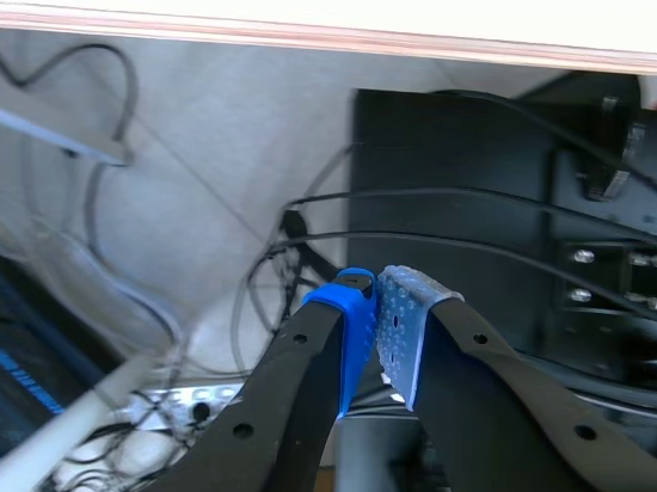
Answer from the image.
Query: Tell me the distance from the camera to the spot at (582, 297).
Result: 36cm.
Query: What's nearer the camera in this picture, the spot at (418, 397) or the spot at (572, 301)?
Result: The spot at (418, 397).
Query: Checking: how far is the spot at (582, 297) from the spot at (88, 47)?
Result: 85cm.
